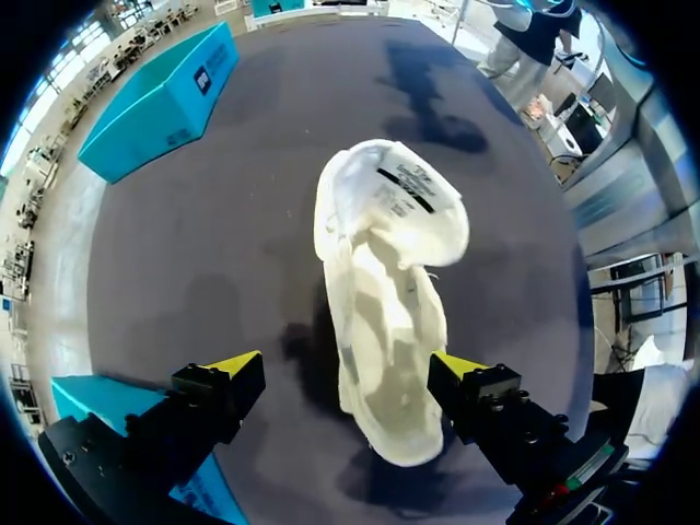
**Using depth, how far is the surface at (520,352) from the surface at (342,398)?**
About 228 mm

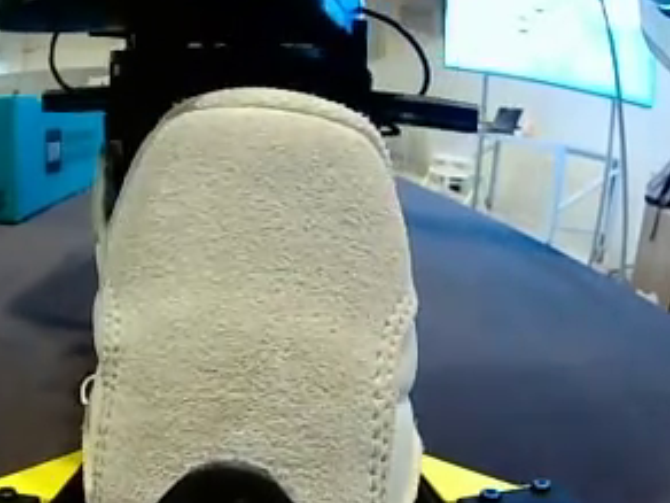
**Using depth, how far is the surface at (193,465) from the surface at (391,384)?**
About 38 mm

